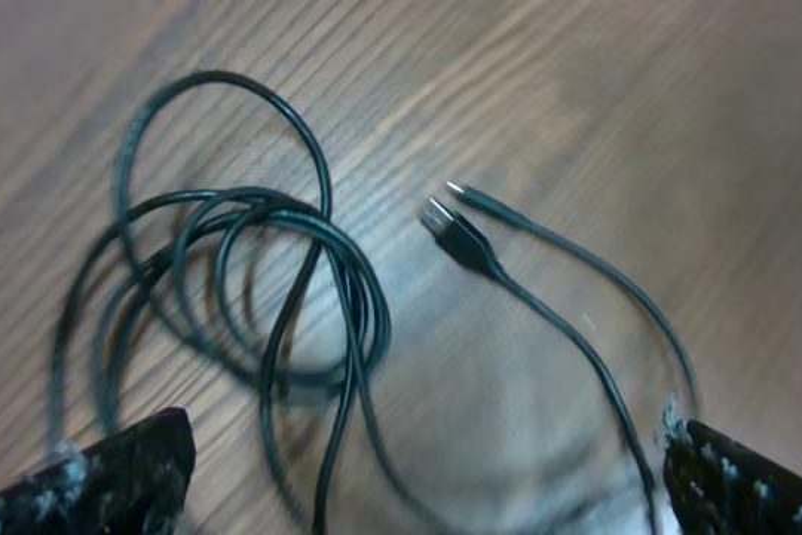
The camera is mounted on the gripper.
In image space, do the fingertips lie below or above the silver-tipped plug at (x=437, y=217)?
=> below
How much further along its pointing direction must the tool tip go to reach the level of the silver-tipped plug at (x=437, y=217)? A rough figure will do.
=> about 15cm
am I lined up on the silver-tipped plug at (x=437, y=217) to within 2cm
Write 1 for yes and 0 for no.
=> 1
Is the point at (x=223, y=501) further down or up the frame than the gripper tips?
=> down
